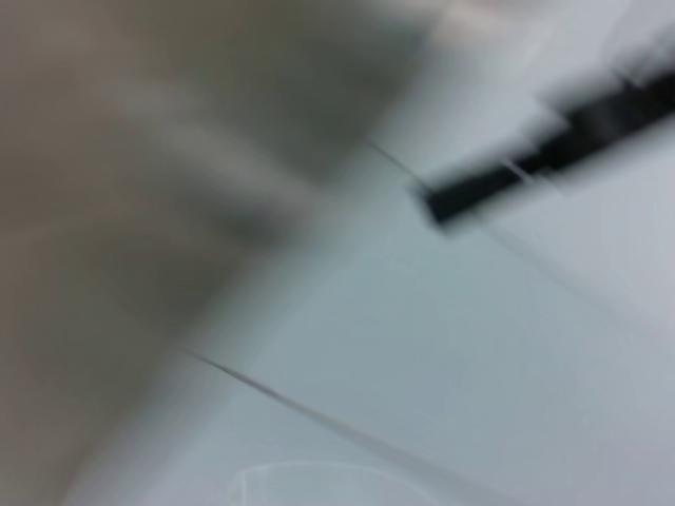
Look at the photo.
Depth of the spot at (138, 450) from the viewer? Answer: 472 mm.
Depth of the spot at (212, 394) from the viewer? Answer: 527 mm.
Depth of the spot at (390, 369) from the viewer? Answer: 651 mm.
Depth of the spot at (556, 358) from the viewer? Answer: 723 mm.
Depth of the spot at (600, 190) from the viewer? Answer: 719 mm.
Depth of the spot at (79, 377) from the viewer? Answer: 478 mm.
